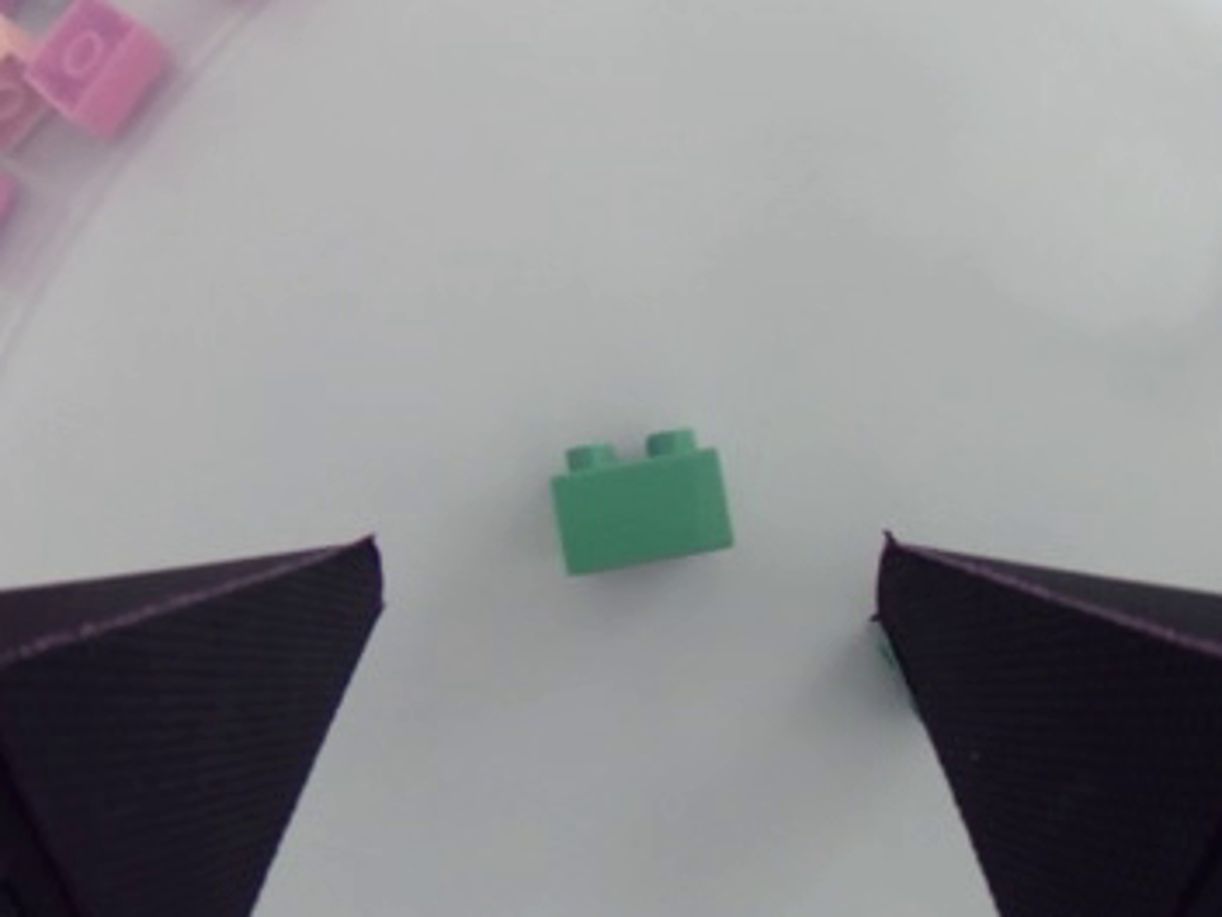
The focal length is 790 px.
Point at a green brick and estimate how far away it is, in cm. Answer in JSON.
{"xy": [640, 508], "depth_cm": 14.3}
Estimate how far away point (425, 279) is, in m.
0.180
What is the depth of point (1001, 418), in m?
0.175
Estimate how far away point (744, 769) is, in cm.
16.4
